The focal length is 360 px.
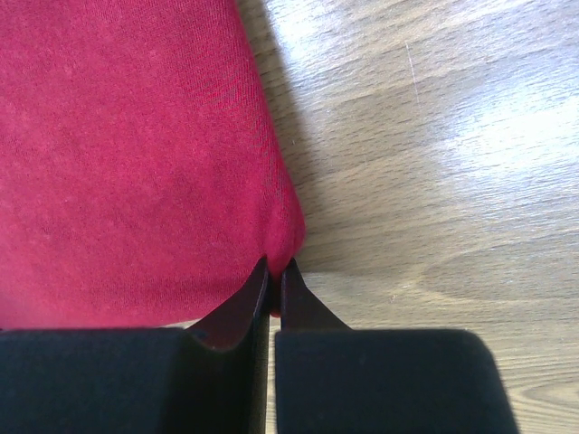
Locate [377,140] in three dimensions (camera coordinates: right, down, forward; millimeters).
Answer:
(28, -26, 116)

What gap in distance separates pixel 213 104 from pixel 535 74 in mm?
96

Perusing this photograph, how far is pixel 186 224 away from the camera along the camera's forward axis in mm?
142

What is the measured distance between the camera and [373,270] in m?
0.14

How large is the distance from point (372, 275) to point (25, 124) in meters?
0.15

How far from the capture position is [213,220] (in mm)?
139

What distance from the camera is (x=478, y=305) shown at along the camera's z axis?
5.46 inches

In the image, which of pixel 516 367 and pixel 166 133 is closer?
pixel 166 133

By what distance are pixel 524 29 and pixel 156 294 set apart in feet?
0.54

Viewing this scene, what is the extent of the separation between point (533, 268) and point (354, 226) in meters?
0.07

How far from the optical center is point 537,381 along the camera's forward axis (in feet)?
0.49

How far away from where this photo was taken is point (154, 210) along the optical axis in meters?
0.14

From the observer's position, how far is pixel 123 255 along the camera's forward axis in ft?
0.51

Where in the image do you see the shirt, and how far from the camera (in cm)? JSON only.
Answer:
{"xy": [126, 145], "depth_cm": 13.1}

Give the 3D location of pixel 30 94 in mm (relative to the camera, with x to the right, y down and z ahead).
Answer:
(-94, -45, 127)

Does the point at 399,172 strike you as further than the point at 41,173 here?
No

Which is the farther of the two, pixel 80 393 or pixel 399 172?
pixel 399 172

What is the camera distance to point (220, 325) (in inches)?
3.17
